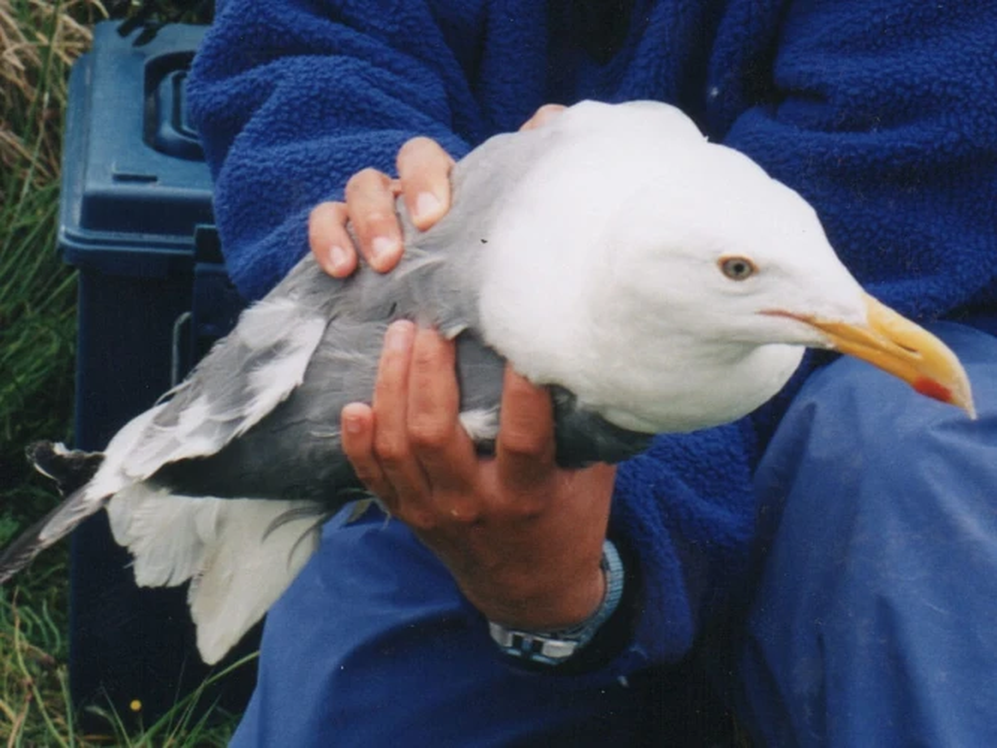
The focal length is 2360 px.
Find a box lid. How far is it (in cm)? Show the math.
Pixel: (133, 156)
Opposite edges: (127, 273), (136, 30)
Size in pixels = sqrt((136 - 127)^2 + (273 - 30)^2) = 243 px
True size ≈ 15.5 cm
Depth = focal length * true size / size in pixels = 2360 * 15.5 / 243 = 150.5 cm
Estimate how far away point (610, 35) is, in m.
1.356
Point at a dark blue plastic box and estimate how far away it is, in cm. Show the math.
Pixel: (136, 340)
Opposite edges: (130, 711), (136, 35)
Size in pixels = sqrt((136 - 130)^2 + (711 - 35)^2) = 676 px
True size ≈ 43.1 cm
Depth = focal length * true size / size in pixels = 2360 * 43.1 / 676 = 150.5 cm
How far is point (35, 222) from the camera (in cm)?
186.2
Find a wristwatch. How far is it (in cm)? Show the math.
Pixel: (566, 636)
Opposite edges: (517, 657), (623, 576)
Size in pixels = sqrt((623 - 517)^2 + (657 - 576)^2) = 133 px
True size ≈ 7.0 cm
Depth = focal length * true size / size in pixels = 2360 * 7.0 / 133 = 124.2 cm
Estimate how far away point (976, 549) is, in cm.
108.5
